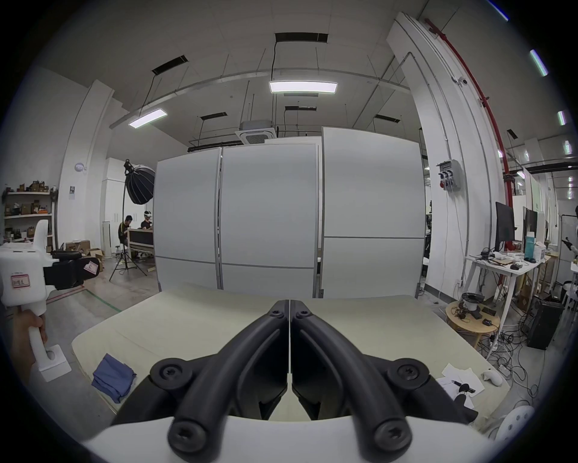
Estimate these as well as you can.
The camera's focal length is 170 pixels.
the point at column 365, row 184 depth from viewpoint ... 152.1 centimetres
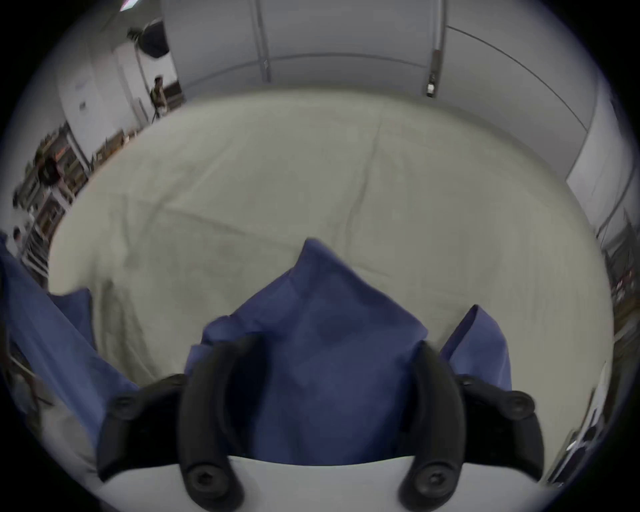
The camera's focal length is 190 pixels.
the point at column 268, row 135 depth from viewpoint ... 19.2 centimetres
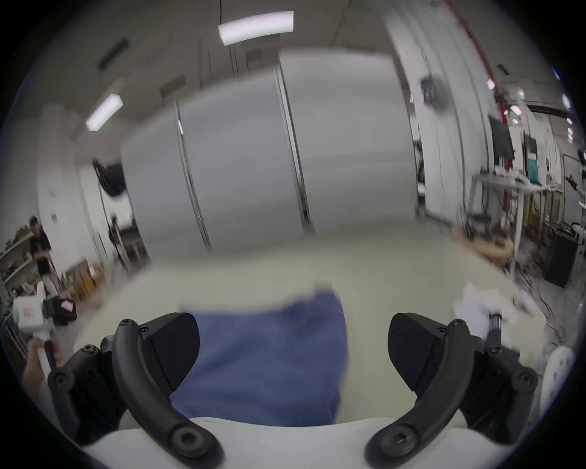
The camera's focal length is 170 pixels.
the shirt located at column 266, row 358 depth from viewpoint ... 38.1 centimetres
